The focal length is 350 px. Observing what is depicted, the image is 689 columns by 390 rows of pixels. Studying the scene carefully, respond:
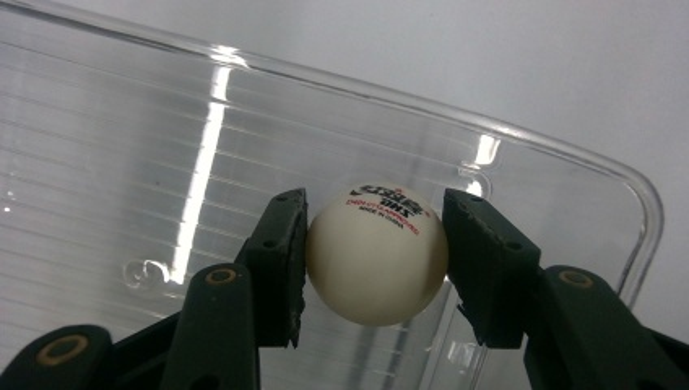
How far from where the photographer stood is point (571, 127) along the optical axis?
5.34 inches

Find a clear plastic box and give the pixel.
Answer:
[569,153]

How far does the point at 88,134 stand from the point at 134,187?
27mm

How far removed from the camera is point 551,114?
0.14 metres

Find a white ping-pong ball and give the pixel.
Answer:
(377,257)

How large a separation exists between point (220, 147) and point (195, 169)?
0.044 feet

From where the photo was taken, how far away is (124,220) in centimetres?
14.1

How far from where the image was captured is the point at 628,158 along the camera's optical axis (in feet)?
0.45

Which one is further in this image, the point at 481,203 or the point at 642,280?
the point at 642,280

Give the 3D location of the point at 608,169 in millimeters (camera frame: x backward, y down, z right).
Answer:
(-138, -10, 105)

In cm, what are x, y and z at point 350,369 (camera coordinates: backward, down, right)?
(-14.8, 7.4, 0.3)

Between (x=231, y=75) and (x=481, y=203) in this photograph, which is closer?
(x=481, y=203)

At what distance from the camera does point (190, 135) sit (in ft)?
0.45

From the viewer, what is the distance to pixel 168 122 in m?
0.14

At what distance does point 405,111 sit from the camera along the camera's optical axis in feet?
0.44

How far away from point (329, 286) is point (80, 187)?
116mm

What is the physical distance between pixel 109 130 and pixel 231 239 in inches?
2.50

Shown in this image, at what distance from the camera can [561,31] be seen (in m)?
0.13
